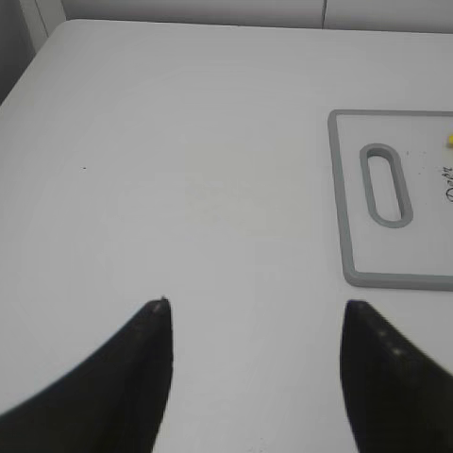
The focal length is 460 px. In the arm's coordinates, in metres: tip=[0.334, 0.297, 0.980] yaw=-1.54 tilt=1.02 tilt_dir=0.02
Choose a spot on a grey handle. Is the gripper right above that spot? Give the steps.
Grey handle: at (380, 150)
Going straight down, the gripper lands: below the image
Error right in the image ≈ 0.138 m
Error up in the image ≈ 0.304 m
Image right, in the arm's axes = (cos(yaw), sin(yaw)) = (cos(-1.54), sin(-1.54)) = (0.031, -1.000)
Image up, in the arm's axes = (-sin(yaw), cos(yaw)) = (1.000, 0.031)
Move = error right · image right + error up · image up = 0.138 · (0.031, -1.000) + 0.304 · (1.000, 0.031) = (0.308, -0.129) m
New position = tip + move = (0.334, 0.297) + (0.308, -0.129) = (0.642, 0.168) m
Distance to move = √(0.308² + (-0.129)²) = 0.334 m
Lined up (within 0.02 m)? 0.334 ≥ 0.02, so no
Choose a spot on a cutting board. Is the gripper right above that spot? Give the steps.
Cutting board: at (437, 216)
Going straight down, the gripper lands: below the image
Error right in the image ≈ 0.175 m
Error up in the image ≈ 0.215 m
Image right, in the arm's axes = (cos(yaw), sin(yaw)) = (cos(-1.54), sin(-1.54)) = (0.031, -1.000)
Image up, in the arm's axes = (-sin(yaw), cos(yaw)) = (1.000, 0.031)
Move = error right · image right + error up · image up = 0.175 · (0.031, -1.000) + 0.215 · (1.000, 0.031) = (0.220, -0.168) m
New position = tip + move = (0.334, 0.297) + (0.220, -0.168) = (0.554, 0.129) m
Distance to move = √(0.220² + (-0.168)²) = 0.277 m
Lined up (within 0.02 m)? 0.277 ≥ 0.02, so no
